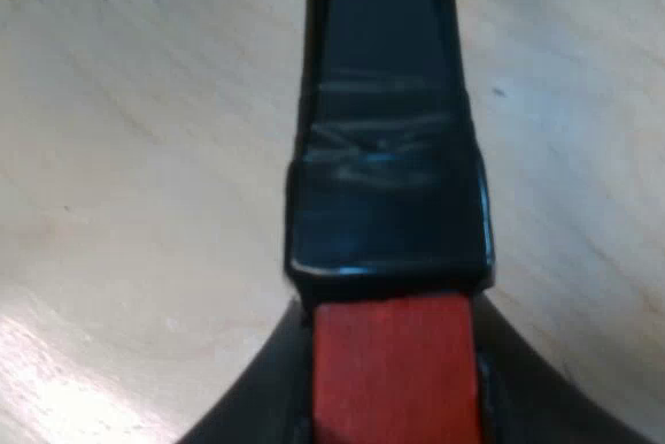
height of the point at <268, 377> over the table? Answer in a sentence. It's 11 cm up.
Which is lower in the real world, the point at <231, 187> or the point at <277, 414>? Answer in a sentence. The point at <231, 187> is lower.
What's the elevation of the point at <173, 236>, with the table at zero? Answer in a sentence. Its height is 0 cm.
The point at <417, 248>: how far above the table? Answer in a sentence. It's 11 cm up.
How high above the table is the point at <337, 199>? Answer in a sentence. Its height is 11 cm.
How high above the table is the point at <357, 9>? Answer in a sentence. Its height is 11 cm.
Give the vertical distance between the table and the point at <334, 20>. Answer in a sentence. Its height is 11 cm.
